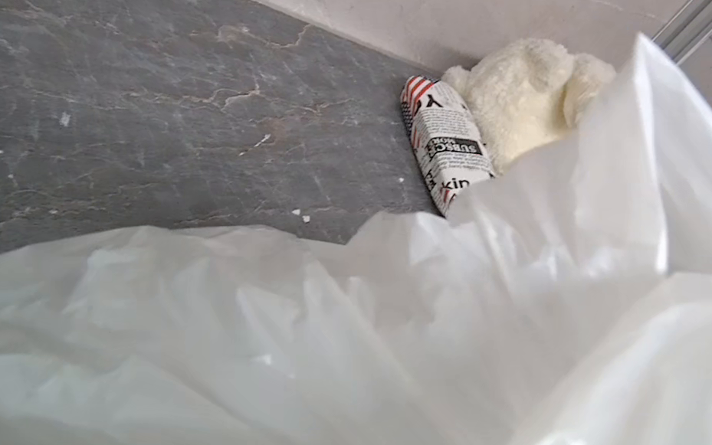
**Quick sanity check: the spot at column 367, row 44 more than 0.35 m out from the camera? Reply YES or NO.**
YES

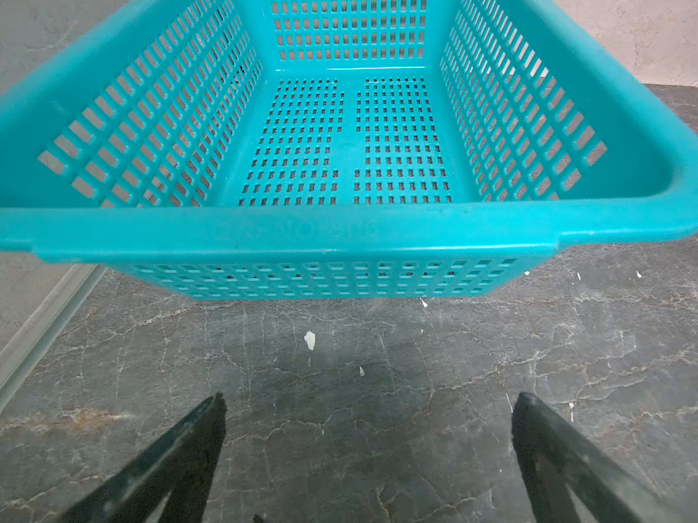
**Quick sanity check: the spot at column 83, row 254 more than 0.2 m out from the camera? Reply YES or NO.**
NO

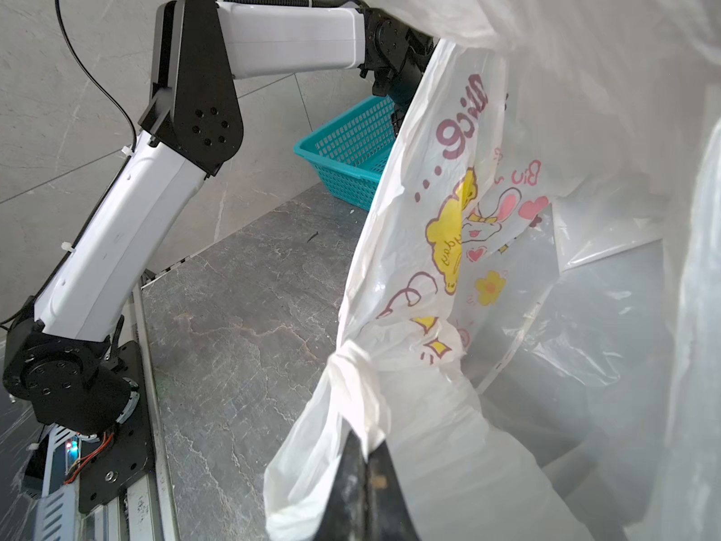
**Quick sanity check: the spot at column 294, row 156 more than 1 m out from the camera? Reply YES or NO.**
NO

